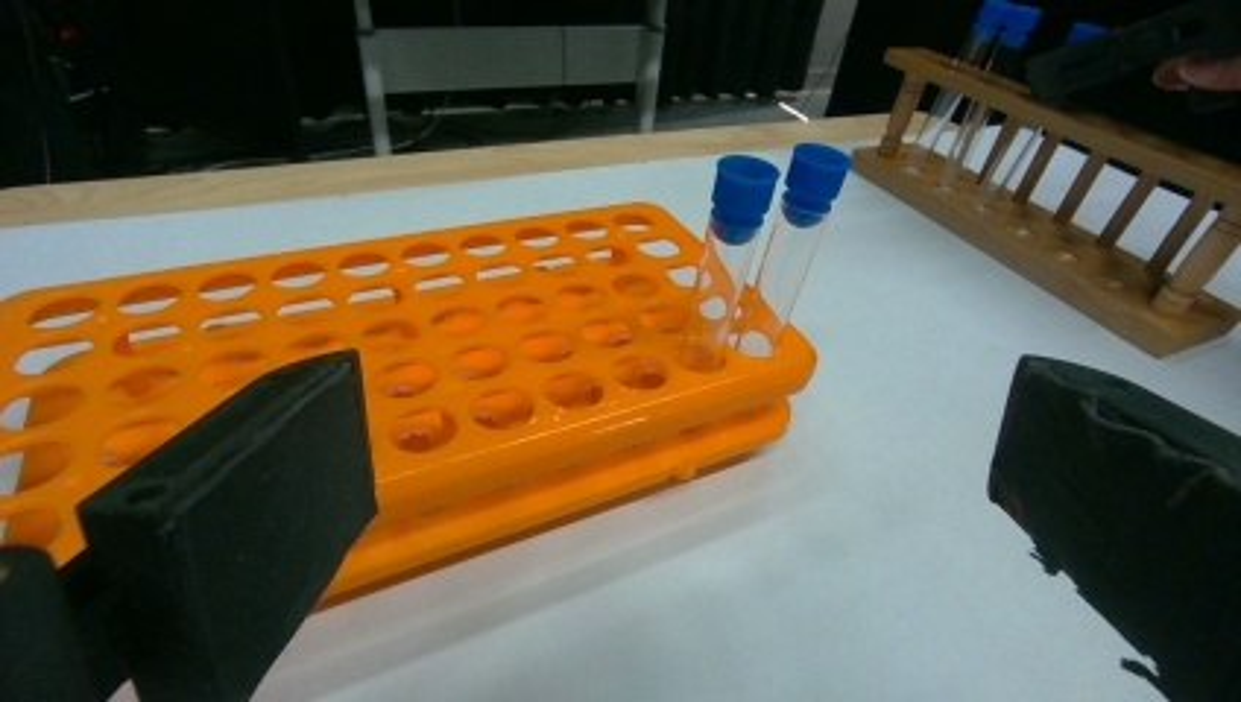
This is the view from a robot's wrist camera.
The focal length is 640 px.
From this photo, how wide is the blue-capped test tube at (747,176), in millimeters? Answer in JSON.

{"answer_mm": 13}

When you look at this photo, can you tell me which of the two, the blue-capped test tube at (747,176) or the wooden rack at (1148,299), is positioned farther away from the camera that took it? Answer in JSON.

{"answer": "wooden rack"}

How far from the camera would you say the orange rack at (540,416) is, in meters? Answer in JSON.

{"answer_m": 0.181}

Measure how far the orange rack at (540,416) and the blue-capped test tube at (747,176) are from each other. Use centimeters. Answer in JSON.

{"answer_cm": 8.6}

